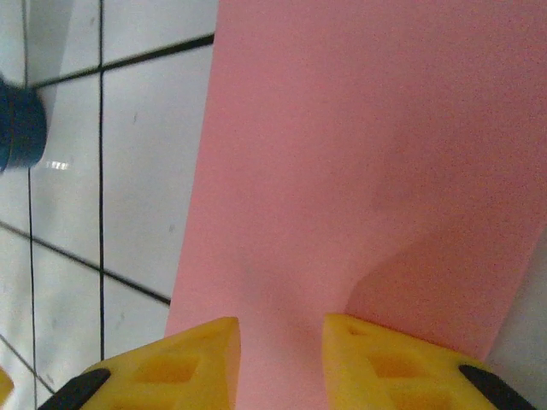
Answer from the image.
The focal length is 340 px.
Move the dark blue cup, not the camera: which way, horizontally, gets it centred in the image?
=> right
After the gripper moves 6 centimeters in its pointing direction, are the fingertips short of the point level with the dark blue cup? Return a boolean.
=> true
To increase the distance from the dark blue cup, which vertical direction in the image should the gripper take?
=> down
